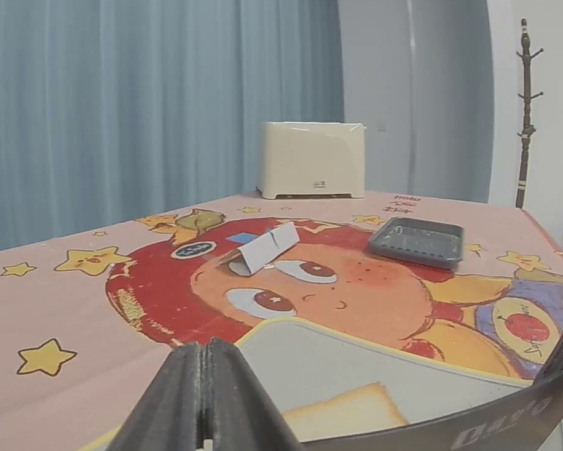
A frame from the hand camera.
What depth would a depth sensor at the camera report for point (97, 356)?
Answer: 15.8 centimeters
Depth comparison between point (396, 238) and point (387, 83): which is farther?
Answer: Point (387, 83)
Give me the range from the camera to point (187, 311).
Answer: 23.0 centimeters
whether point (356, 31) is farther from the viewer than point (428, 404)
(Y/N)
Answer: Y
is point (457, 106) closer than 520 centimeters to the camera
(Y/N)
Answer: Y
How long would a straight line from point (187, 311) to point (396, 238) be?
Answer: 29.2 centimeters
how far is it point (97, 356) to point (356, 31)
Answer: 331.2 centimeters
